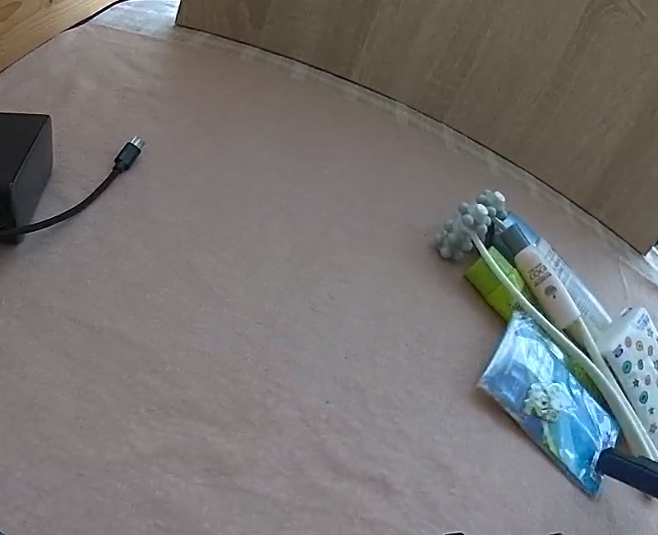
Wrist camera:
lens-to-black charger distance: 18.7 centimeters
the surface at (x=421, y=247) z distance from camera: 31.9 centimeters
